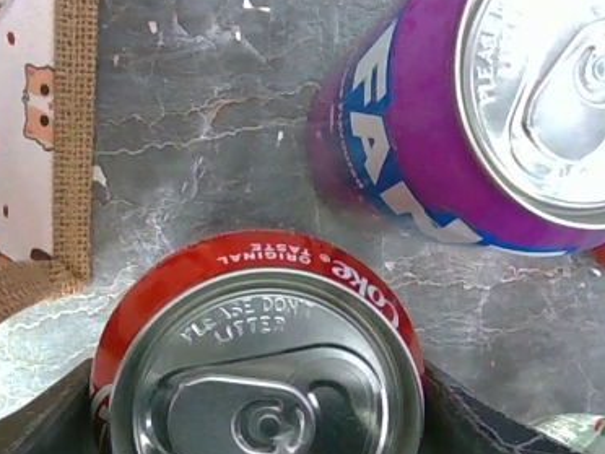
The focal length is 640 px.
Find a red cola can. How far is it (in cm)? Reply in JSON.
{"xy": [259, 368], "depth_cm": 11.5}
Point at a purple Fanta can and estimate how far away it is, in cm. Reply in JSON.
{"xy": [552, 88], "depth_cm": 10.6}
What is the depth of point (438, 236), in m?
0.139
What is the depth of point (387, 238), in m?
0.223
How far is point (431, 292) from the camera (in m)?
0.227
